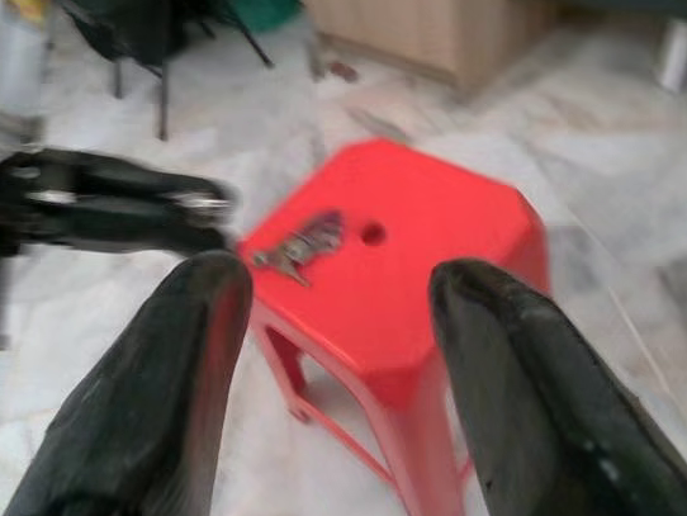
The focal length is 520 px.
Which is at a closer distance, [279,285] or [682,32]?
[279,285]

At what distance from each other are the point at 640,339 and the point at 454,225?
543 mm

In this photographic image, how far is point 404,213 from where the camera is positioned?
56.8 cm

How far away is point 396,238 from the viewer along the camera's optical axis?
548 millimetres

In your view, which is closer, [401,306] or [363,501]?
[401,306]

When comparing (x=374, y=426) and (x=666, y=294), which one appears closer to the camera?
(x=374, y=426)

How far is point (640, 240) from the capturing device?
0.98 m

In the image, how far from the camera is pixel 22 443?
3.409ft

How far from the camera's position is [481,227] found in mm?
533

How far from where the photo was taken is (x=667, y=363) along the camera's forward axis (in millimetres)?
854

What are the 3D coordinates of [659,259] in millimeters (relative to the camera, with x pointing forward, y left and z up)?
(954, -580, -2)

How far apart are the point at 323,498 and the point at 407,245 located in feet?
1.69

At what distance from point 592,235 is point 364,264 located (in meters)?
0.67

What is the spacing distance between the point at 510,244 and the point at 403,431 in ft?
0.73

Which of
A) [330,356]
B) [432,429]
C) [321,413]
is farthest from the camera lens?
[321,413]

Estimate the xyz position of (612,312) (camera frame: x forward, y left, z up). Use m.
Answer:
(0.917, -0.474, -0.096)

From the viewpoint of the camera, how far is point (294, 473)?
2.869 feet

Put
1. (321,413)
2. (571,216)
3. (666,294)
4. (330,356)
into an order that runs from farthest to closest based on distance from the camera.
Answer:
(571,216), (666,294), (321,413), (330,356)

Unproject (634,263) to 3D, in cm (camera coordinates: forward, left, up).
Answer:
(96.0, -53.8, -0.9)

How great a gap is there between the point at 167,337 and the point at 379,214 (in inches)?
20.41

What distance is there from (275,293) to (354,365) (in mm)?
122

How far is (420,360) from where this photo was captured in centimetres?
48.0

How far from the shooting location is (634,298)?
36.34 inches
